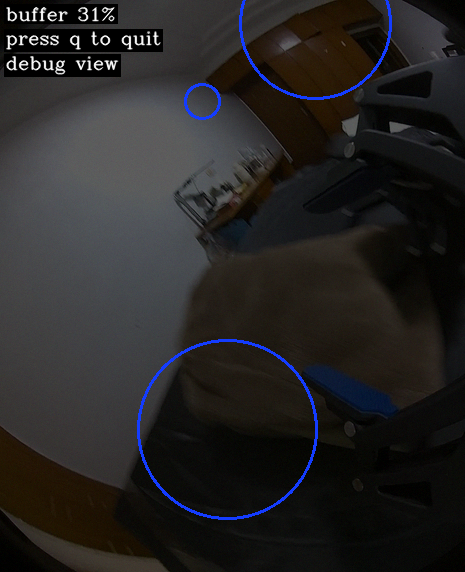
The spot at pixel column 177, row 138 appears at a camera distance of 200 cm.
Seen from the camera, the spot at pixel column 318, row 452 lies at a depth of 17 cm.
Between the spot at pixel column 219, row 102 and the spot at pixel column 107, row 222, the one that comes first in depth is the spot at pixel column 107, row 222.
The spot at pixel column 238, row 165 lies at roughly 242 cm from the camera.
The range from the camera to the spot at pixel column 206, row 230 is 194 cm.
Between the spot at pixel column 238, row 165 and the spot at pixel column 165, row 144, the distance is 95 cm.
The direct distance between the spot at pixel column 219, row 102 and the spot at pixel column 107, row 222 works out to 294 cm.
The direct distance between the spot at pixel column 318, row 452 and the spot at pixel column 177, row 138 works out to 275 cm.
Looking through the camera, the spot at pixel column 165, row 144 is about 189 cm away.
